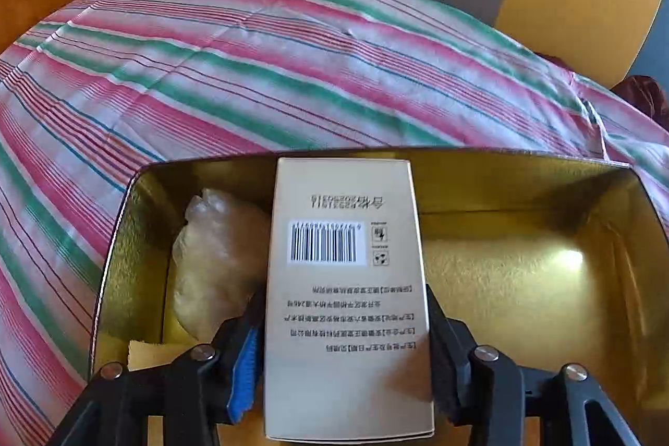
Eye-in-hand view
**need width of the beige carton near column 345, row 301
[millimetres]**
About 49 mm.

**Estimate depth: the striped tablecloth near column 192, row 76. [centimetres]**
About 21.8 cm.

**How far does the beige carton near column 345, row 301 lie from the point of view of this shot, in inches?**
About 3.7 in.

